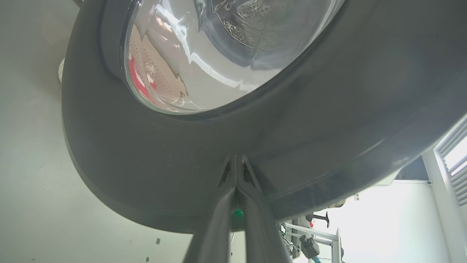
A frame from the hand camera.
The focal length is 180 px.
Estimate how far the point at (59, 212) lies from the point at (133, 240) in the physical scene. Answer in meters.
Around 0.259 m
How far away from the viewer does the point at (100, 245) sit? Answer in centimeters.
Around 46.6 cm
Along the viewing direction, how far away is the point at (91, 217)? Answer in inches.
Around 18.0 in
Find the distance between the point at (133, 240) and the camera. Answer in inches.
Around 22.5 in
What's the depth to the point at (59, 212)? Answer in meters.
Around 0.387 m
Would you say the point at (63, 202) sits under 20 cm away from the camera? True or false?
False
